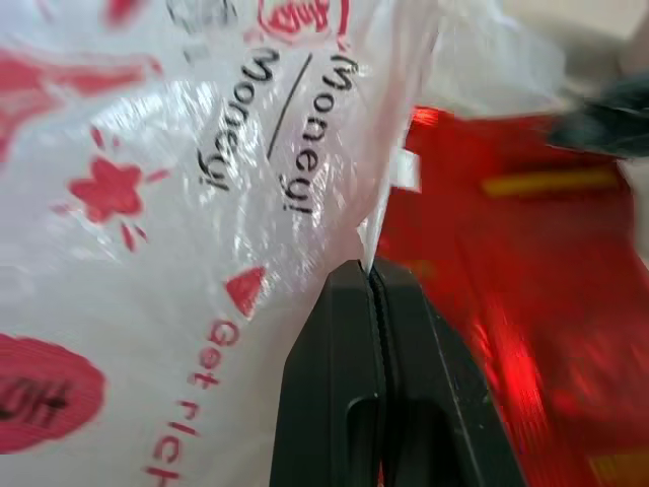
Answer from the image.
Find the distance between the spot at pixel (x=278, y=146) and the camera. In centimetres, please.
11.5 centimetres or so.

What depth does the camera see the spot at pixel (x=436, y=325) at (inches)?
Roughly 2.7 inches from the viewpoint.

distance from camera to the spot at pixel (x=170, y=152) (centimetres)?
It's about 11.3 centimetres away.

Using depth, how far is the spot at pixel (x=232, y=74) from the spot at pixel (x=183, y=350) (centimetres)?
roughly 8.3 centimetres

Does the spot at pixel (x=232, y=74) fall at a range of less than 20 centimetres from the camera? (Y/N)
Y

